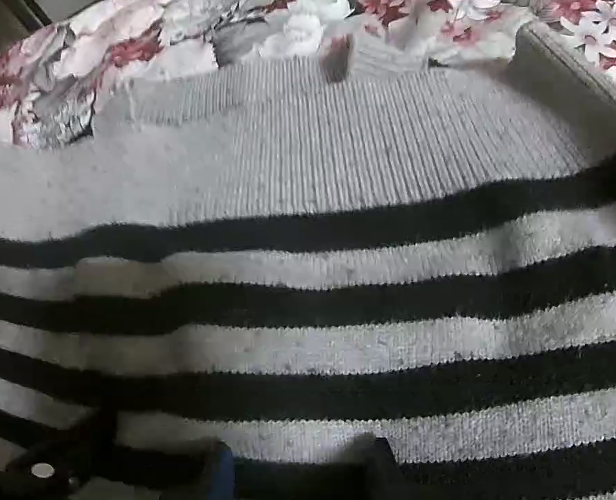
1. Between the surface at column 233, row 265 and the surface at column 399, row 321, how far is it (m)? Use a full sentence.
Taking depth into account, the surface at column 399, row 321 and the surface at column 233, row 265 are 0.053 m apart.
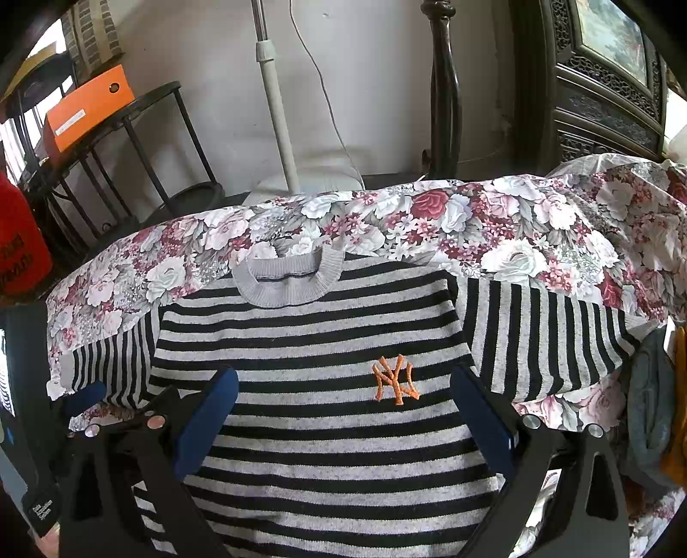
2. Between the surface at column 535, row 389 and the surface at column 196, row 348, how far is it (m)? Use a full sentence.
Taking depth into account, the surface at column 196, row 348 and the surface at column 535, row 389 are 0.396 m apart.
